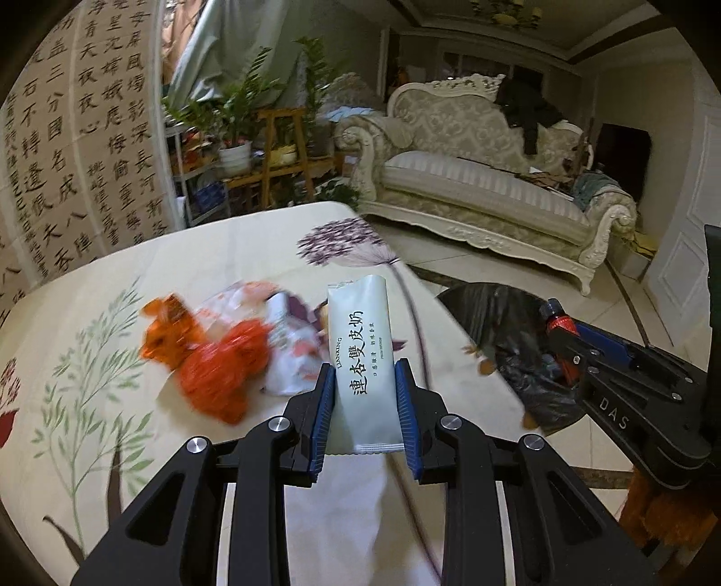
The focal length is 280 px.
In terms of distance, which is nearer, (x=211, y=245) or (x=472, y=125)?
(x=211, y=245)

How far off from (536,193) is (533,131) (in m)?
0.671

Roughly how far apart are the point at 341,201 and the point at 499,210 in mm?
860

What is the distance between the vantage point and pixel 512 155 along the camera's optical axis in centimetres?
156.4

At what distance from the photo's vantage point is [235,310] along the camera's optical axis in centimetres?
21.5

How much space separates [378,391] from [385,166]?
5.098 ft

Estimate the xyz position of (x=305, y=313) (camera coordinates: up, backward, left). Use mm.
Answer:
(-9, -239, 51)

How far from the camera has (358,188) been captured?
61.75 inches

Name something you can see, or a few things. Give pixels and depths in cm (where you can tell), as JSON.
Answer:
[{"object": "bag", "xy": [504, 316], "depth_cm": 41.7}, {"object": "orange crumpled wrapper", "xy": [212, 360], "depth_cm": 14.7}, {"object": "pale green snack wrapper", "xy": [362, 351], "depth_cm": 12.1}, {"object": "flowered tablecloth", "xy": [112, 360]}, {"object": "white printed wrapper", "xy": [292, 347], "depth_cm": 19.3}]

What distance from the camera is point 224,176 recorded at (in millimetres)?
1012

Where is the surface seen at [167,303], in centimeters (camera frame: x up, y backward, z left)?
(-0.1, -15.6, 13.5)

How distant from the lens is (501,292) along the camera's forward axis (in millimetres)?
423

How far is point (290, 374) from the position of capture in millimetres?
182

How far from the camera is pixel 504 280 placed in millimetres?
1396

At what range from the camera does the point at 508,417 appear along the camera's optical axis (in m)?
0.167

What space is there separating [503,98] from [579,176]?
0.770m

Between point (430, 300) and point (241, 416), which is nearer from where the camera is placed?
point (241, 416)

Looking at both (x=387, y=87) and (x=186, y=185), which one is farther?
(x=387, y=87)
